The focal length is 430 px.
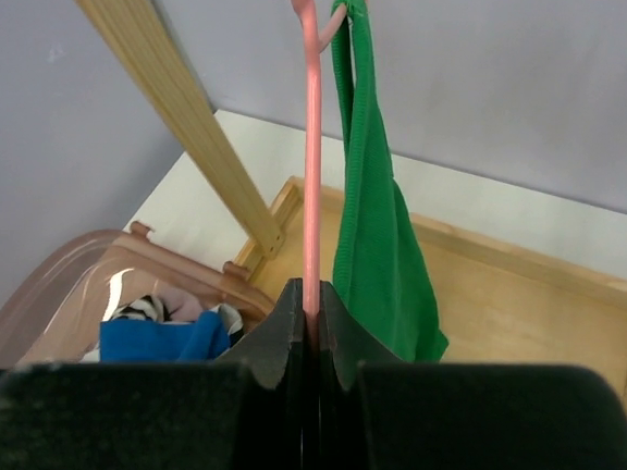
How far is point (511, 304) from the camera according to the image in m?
0.591

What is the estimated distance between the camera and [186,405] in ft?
0.104

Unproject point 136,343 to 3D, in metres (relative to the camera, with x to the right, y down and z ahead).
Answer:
(-0.224, 0.137, 0.539)

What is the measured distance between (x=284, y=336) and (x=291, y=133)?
2.593 ft

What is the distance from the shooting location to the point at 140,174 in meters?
0.848

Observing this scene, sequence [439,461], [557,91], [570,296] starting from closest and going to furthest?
1. [439,461]
2. [557,91]
3. [570,296]

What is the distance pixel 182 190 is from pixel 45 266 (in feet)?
0.888

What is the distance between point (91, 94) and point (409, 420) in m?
0.802

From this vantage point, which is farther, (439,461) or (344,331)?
(344,331)

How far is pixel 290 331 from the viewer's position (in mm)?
95

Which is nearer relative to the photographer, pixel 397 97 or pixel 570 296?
pixel 570 296

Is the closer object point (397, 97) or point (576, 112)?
point (576, 112)

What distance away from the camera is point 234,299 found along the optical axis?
596mm

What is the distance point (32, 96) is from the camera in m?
0.617

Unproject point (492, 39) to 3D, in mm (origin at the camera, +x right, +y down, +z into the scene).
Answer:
(216, -236, 508)

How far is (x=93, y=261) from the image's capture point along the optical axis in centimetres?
67.9

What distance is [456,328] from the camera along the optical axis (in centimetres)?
58.8

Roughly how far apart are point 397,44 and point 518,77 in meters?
0.163

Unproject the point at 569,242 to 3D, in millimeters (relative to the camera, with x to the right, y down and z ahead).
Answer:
(383, 11, 629)

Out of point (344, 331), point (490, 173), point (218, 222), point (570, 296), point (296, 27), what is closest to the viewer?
point (344, 331)

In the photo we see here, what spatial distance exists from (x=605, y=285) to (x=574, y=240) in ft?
0.358

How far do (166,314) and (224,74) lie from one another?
1.517 ft

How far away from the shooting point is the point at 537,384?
32 millimetres
